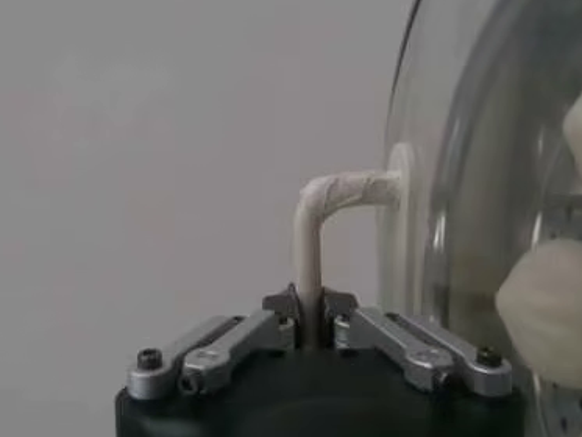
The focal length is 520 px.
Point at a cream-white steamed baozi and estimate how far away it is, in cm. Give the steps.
Location: (564, 294)
Edge pixels: (564, 239), (564, 386)
Span in the image = 386 - 239 = 147 px
Actual span ≈ 7.5 cm
Distance from the camera = focal length · actual span / span in the image = 520 · 7.5 / 147 = 26.5 cm
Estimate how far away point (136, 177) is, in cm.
53.1
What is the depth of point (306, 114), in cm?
54.8
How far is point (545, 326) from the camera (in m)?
0.260
